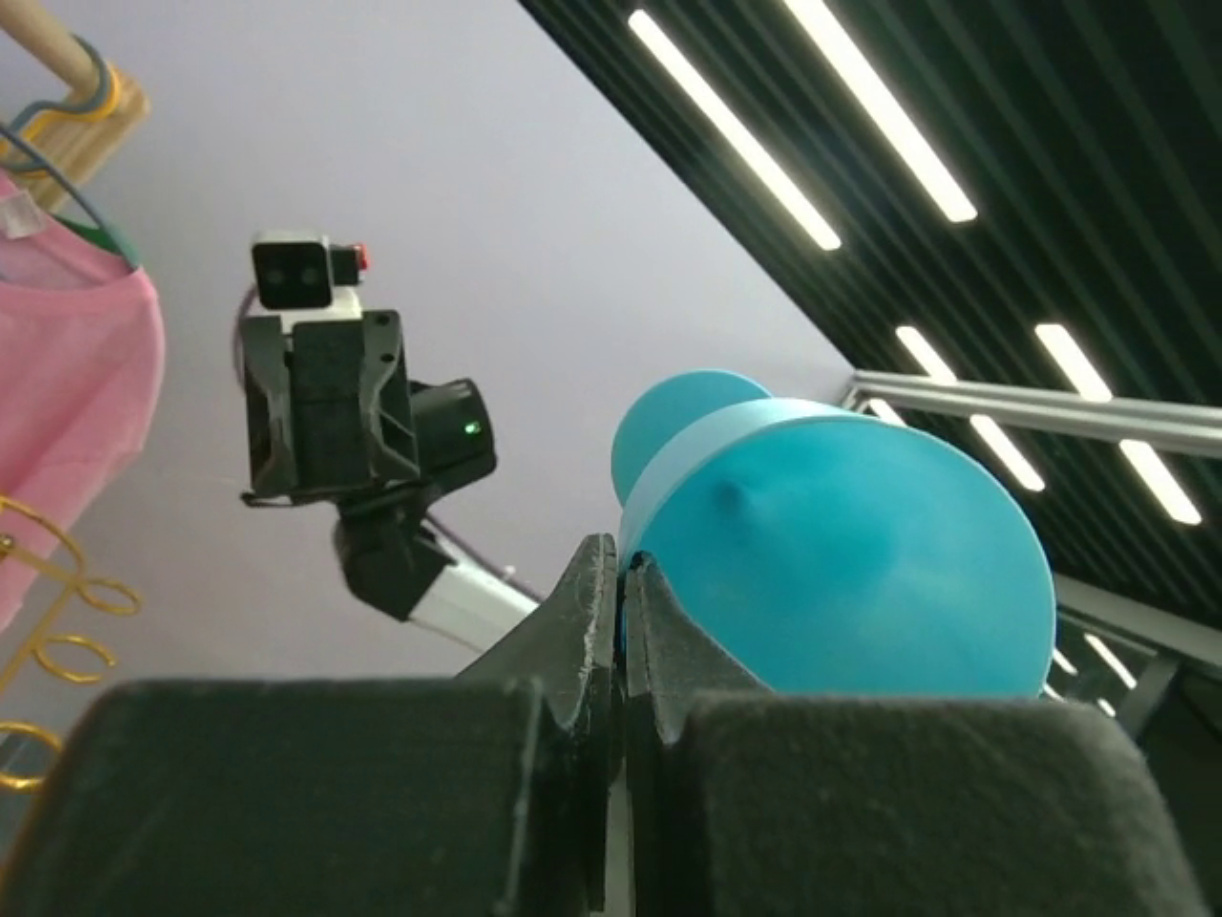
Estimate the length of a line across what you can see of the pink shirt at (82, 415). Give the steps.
Actual size: about 21.5 cm
Edge pixels: (82, 239), (82, 512)
Size in pixels = 512 - 239 = 273 px
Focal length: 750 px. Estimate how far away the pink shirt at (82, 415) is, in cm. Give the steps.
Distance from the camera = focal length * actual size / size in pixels = 750 * 21.5 / 273 = 59.1 cm
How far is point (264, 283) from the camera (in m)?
0.43
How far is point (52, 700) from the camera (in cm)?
77.4
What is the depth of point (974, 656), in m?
0.15
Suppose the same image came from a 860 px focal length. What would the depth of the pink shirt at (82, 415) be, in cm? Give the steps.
Distance from the camera = focal length * actual size / size in pixels = 860 * 21.5 / 273 = 67.7 cm
